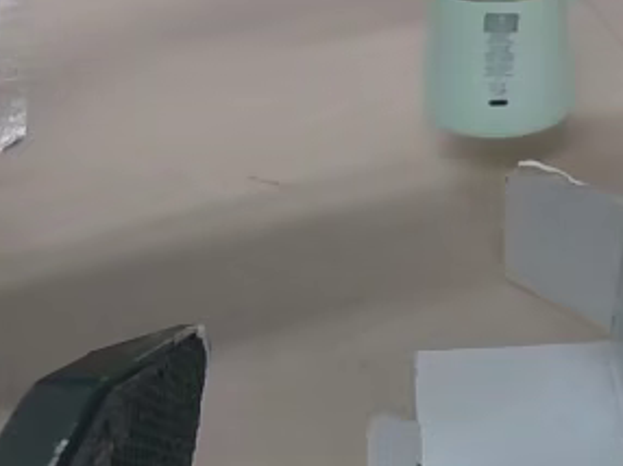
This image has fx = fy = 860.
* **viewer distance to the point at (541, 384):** 34.3 cm.
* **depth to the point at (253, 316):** 39.3 cm.
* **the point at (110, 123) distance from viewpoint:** 51.7 cm.
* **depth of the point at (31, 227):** 46.1 cm.
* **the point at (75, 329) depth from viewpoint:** 40.5 cm.
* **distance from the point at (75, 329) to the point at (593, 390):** 23.1 cm.
